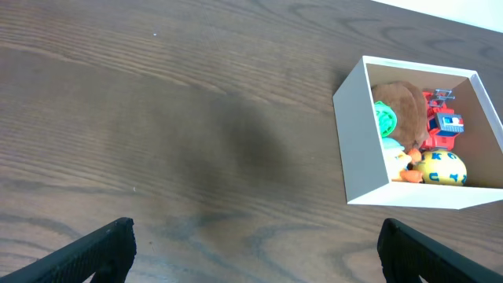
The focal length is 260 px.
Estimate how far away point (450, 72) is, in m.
0.38
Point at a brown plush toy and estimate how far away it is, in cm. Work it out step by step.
Pixel: (398, 94)
Edges: (392, 83), (419, 146)
Size in pixels = √((419 - 392)² + (146 - 83)²) = 69 px
Real size ≈ 9.8 cm
Depth = focal length × real size / size in pixels = 260 × 9.8 / 69 = 36.9 cm
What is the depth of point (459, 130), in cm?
36.5
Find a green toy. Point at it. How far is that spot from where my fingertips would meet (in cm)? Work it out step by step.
Where the fingertips would meet: pixel (251, 232), depth ≈ 9.5 cm
Green toy: pixel (385, 114), depth ≈ 34.5 cm
Ahead = object depth - fingertip depth = 34.5 - 9.5 = 25.0 cm
Right of the fingertips ≈ 18.0 cm
Down from the fingertips ≈ -7.1 cm
Distance = √(ahead² + right² + down²) = √(25.0² + 18.0² + (-7.1)²) = 31.6 cm
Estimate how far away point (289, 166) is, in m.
0.38
